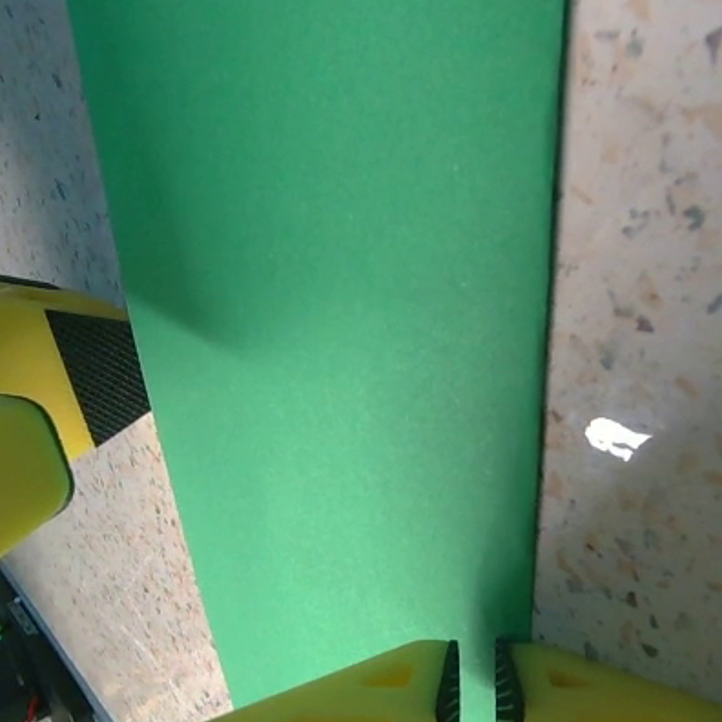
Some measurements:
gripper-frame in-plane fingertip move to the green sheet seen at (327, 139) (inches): left 0.7; up 2.5
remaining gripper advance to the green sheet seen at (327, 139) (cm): 2.1
